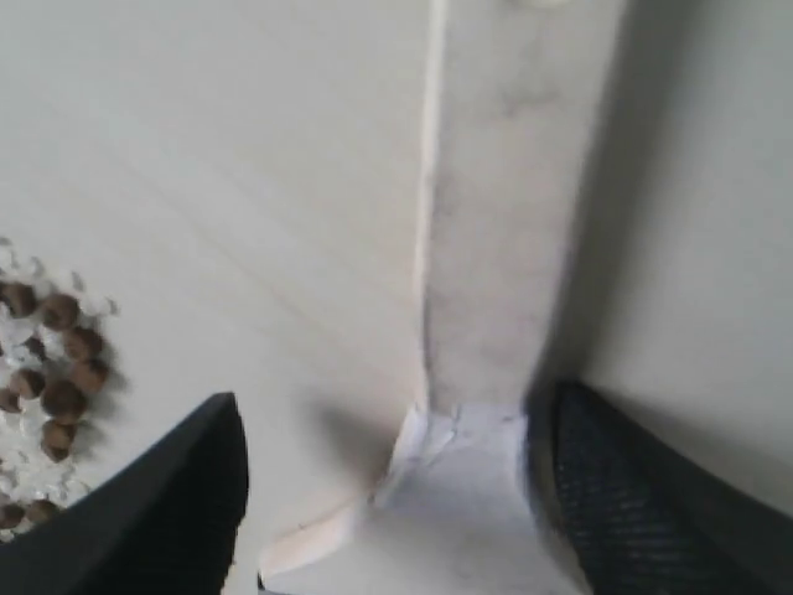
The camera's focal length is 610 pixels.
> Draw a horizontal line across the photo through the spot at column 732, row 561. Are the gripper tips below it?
No.
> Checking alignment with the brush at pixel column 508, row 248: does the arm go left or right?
Right.
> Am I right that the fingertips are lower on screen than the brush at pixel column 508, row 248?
Yes.
